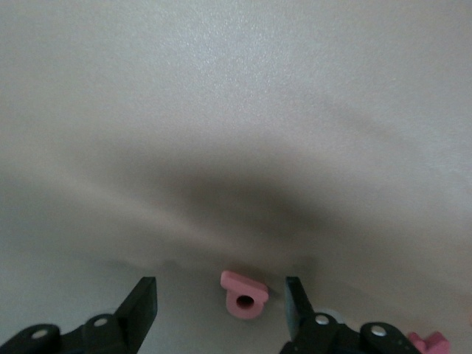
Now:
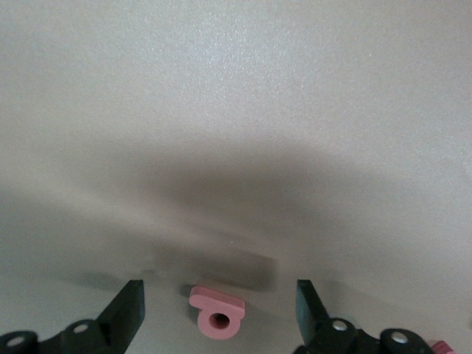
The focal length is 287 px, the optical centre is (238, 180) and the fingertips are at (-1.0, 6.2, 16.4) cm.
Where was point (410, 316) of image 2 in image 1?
[397, 310]
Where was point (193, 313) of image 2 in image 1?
[223, 294]
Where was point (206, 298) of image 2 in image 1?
[234, 281]
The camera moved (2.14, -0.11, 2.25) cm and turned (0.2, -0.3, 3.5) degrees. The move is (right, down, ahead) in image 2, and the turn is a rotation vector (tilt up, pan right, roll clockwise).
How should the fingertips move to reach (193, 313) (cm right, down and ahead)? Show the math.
In image 1: (223, 294)
Lens distortion: small
Without the rotation = (223, 294) rotated by (-0.2, 0.3, -3.5) degrees = (232, 296)
Shift in x = 232 - 193 = 39 px
Pixels from centre = 232 - 238 = -6 px
Depth = (focal length * move right - pixels from centre * move ahead) / shift = (287 * 2.14 - (-6) * 2.25) / 39 = (614.18 - (-13.5)) / 39 = 627.68 / 39 = 16.1 cm
Right of the camera = (x - centre x) * depth / focal length = (193 - 238) * 16.1 / 287 = -2.5 cm
Down from the camera = (y - centre y) * depth / focal length = (313 - 180) * 16.1 / 287 = 7.5 cm
From the fingertips = (right, down, depth) - fingertips = (-2.5, 7.5, 16.1) - (-1.0, 6.2, 16.4) = (-1.5, 1.3, -0.3) cm
Between the fingers? maybe
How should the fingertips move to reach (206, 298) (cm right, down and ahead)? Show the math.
In image 1: (234, 281)
Lens distortion: small
Without the rotation = (234, 281) rotated by (-0.2, 0.3, -3.5) degrees = (242, 282)
Shift in x = 242 - 206 = 36 px
Pixels from centre = 242 - 238 = 4 px
Depth = (focal length * move right - pixels from centre * move ahead) / shift = (287 * 2.14 - 4 * 2.25) / 36 = (614.18 - 9) / 36 = 605.18 / 36 = 16.8 cm
Right of the camera = (x - centre x) * depth / focal length = (206 - 238) * 16.8 / 287 = -1.9 cm
Down from the camera = (y - centre y) * depth / focal length = (298 - 180) * 16.8 / 287 = 6.9 cm
From the fingertips = (right, down, depth) - fingertips = (-1.9, 6.9, 16.8) - (-1.0, 6.2, 16.4) = (-0.9, 0.7, 0.4) cm
Between the fingers? yes
